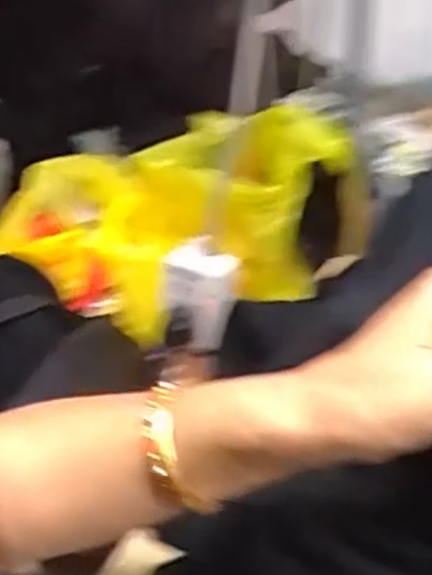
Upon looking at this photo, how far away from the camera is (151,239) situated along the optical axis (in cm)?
91.3

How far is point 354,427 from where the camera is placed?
0.30 m

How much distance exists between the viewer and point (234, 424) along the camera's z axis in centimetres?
33.2

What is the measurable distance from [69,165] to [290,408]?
71.3 cm

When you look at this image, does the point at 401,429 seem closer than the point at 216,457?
Yes

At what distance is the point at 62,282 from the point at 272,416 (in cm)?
59.4

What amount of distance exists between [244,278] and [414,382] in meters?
0.52

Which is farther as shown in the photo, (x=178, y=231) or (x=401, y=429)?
(x=178, y=231)

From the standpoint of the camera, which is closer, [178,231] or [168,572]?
[168,572]

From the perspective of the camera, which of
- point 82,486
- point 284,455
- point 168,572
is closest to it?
point 284,455

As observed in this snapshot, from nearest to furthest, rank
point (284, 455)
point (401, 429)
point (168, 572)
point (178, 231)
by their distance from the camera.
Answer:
point (401, 429)
point (284, 455)
point (168, 572)
point (178, 231)

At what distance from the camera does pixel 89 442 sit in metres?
0.38

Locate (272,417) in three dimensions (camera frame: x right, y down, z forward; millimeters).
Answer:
(24, 54, 326)

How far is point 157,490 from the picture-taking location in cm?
36.8

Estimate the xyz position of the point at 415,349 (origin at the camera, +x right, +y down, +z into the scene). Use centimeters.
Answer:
(7.7, 2.4, 30.2)

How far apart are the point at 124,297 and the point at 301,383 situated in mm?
634

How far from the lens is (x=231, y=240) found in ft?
2.67

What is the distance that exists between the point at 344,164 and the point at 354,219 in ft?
0.23

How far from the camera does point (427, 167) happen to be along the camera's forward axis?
2.150 ft

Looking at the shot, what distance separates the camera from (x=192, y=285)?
2.316ft

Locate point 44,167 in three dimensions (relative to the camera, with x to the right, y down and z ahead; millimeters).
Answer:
(-213, -149, 967)

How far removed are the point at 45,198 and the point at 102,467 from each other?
0.68 meters

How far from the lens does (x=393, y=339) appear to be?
1.011 ft
